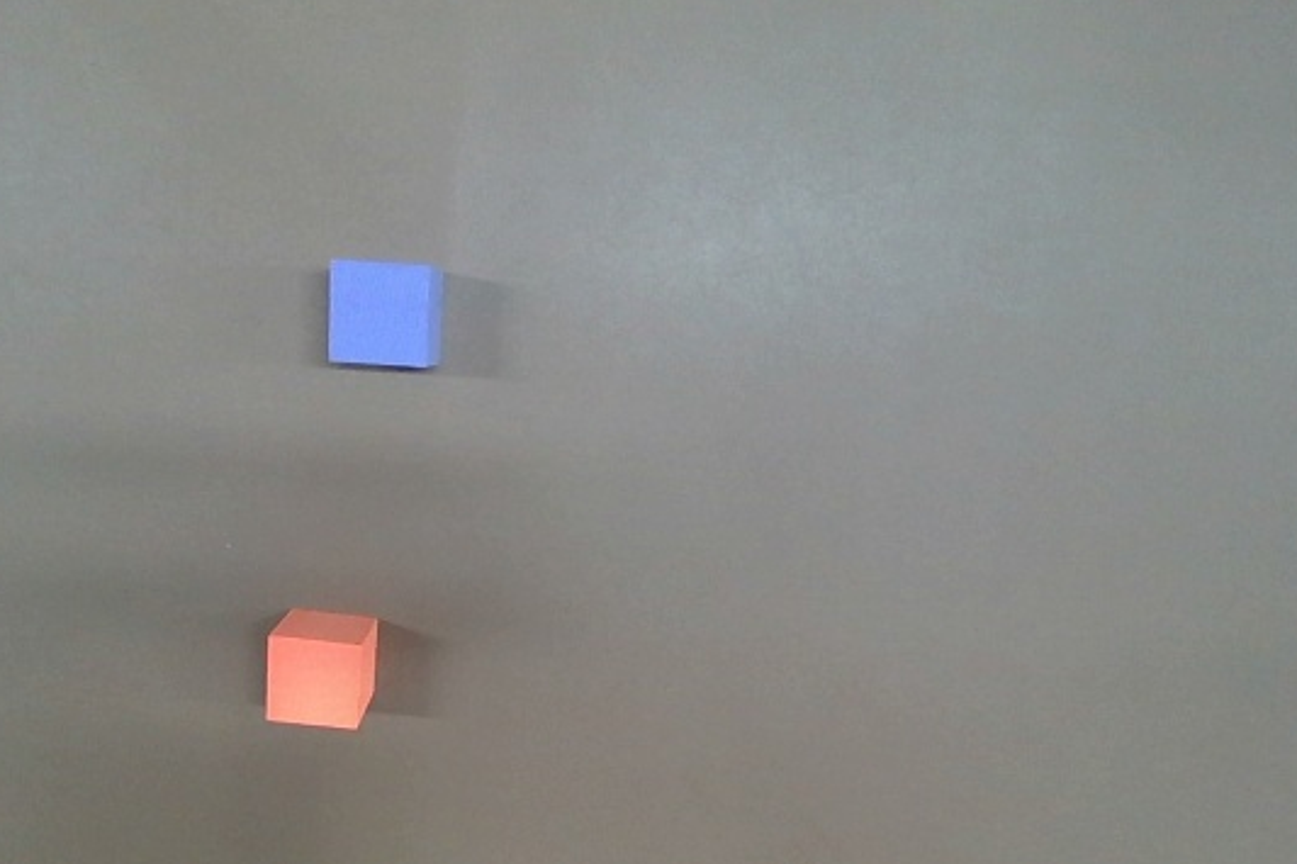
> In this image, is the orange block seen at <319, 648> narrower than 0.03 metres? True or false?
False
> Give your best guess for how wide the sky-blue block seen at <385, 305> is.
Best guess: 0.065 metres.
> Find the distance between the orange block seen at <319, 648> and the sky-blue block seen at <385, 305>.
It's about 0.223 metres.
